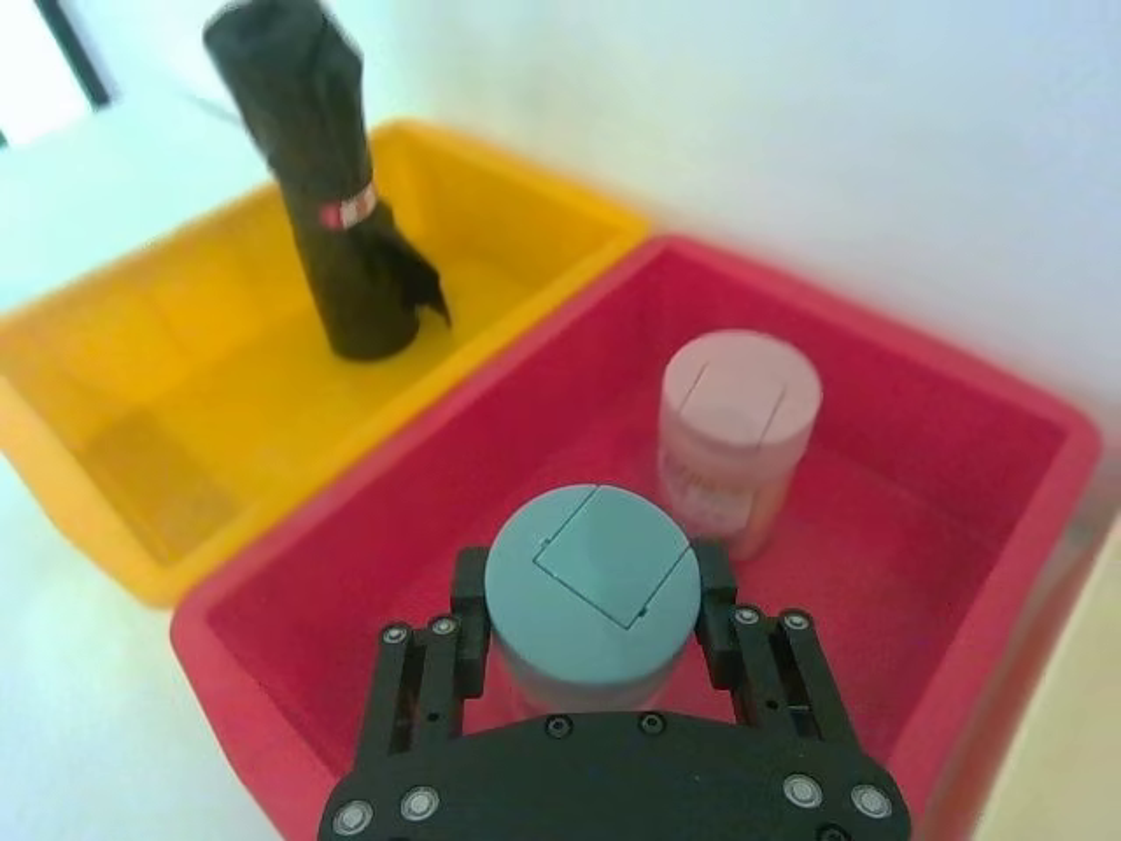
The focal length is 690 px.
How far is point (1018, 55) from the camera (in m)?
0.203
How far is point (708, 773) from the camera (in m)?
0.094
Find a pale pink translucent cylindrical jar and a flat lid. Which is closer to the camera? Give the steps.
Pale pink translucent cylindrical jar: at (740, 438), depth ≈ 20.7 cm
Flat lid: at (585, 589), depth ≈ 14.6 cm
Depths: 14.6 < 20.7
Closer: flat lid
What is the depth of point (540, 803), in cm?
9.2
